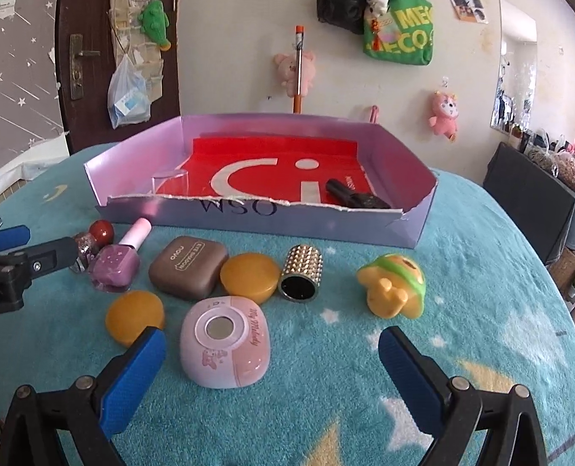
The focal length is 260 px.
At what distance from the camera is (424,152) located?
1.18m

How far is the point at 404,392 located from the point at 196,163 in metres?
0.36

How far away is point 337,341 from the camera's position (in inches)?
5.31

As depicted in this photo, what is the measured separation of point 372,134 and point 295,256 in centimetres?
27.4

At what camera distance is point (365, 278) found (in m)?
0.15

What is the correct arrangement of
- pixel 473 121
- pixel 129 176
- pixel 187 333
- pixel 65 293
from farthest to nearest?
pixel 473 121 → pixel 129 176 → pixel 65 293 → pixel 187 333

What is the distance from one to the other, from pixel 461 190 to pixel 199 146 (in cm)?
42.3

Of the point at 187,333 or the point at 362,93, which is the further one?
the point at 362,93

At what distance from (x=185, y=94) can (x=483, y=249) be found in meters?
1.51

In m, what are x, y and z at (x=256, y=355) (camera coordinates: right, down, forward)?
(-0.013, 0.055, 0.105)

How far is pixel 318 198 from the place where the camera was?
26.9 cm

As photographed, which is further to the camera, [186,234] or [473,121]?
[473,121]

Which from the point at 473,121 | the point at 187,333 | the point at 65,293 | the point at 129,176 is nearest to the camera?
the point at 187,333

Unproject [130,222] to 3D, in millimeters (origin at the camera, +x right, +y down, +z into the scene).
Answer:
(-153, -13, 219)

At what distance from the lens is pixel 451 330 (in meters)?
0.14

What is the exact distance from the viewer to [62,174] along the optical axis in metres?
0.38

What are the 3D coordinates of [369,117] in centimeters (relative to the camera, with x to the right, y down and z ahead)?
(41.2, -57.7, 114.9)

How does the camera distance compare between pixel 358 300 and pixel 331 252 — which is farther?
pixel 331 252

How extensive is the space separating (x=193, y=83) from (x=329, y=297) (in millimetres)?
1444

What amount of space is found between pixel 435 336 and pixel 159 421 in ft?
0.54

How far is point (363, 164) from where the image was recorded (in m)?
0.36

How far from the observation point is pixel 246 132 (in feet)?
1.20

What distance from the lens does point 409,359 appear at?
0.08m
